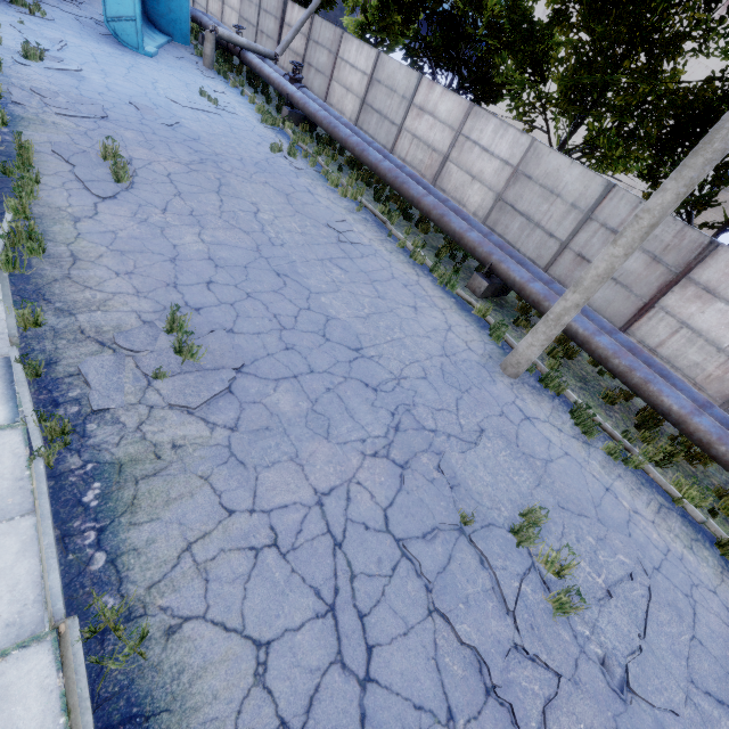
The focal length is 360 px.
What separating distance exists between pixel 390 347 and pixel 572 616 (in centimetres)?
475

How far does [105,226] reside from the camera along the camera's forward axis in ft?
20.8

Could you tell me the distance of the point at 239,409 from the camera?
4.77 metres

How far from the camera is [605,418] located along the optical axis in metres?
8.32

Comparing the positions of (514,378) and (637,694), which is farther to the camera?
(514,378)

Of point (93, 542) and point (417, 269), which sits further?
point (417, 269)

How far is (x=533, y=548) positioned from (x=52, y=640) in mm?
5192

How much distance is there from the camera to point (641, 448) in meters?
7.79

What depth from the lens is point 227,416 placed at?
15.2 ft

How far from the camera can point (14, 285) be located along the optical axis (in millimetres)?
4785

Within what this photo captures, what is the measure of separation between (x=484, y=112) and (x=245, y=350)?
1236cm

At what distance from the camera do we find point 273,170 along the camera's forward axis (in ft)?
37.4

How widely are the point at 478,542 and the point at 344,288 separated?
5469mm

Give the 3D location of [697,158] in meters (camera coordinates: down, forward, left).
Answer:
(-2.95, 5.24, -4.79)

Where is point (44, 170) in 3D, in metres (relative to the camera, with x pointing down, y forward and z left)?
(-3.64, 6.82, 5.98)

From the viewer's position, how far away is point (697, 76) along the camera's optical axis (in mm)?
56875

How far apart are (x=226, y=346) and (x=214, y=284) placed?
1.64 m

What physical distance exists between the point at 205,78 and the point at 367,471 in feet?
64.1

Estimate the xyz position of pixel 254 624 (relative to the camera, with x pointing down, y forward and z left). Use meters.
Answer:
(2.32, 3.25, 0.98)

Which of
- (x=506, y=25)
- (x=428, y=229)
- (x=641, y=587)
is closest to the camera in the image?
(x=641, y=587)

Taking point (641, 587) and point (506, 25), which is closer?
point (641, 587)

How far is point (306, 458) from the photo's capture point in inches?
183

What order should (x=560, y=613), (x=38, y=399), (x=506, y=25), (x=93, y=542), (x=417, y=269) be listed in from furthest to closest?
(x=506, y=25) → (x=417, y=269) → (x=560, y=613) → (x=38, y=399) → (x=93, y=542)
